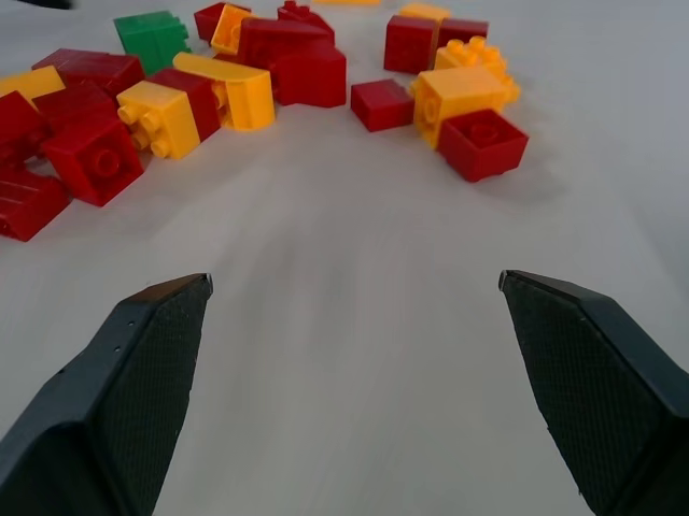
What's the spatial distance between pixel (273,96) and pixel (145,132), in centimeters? Approximately 8.3 centimeters.
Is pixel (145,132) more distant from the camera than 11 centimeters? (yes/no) Yes.
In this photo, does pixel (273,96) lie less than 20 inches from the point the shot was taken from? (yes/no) Yes.
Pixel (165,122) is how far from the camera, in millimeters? Approximately 205 millimeters.
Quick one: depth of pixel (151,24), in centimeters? Approximately 27.2 centimeters.
